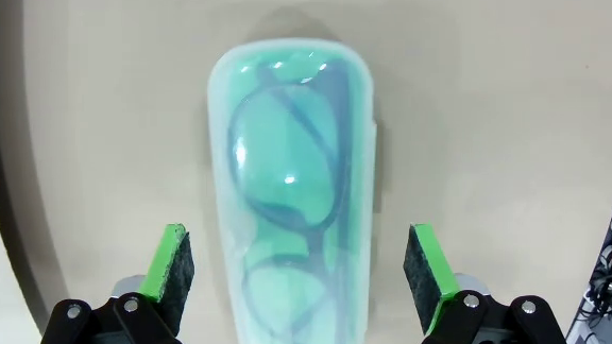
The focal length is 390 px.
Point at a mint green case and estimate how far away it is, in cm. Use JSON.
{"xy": [289, 193], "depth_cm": 14.9}
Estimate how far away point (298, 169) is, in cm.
14.7
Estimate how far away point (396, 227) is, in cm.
17.5
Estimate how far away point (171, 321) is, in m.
0.100
